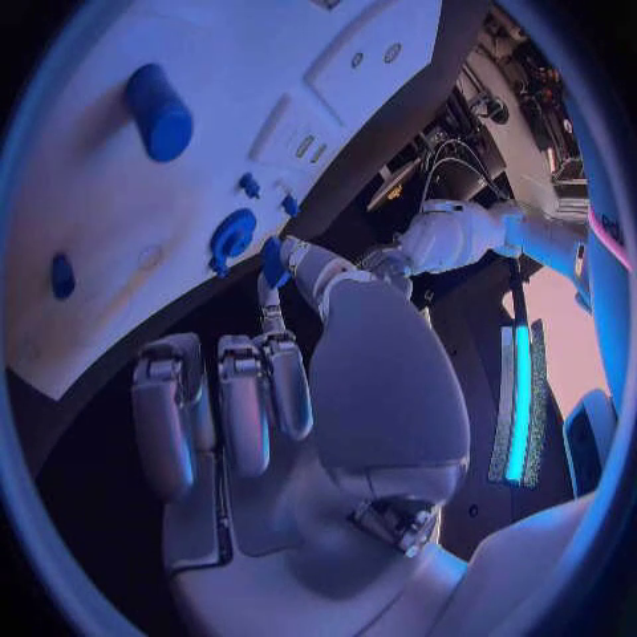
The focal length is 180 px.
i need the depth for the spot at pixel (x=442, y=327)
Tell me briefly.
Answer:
Estimated at 210 cm.
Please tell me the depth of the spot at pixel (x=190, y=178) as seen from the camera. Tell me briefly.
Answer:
Roughly 9 cm.
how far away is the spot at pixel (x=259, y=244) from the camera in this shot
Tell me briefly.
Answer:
About 32 cm.
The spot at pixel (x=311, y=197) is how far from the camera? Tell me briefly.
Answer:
Somewhere near 32 cm.
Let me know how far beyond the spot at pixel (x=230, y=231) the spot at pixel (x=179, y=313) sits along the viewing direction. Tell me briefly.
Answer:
The spot at pixel (x=179, y=313) is farther by 9 cm.
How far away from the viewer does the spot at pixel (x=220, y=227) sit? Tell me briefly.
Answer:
17 cm, roughly.
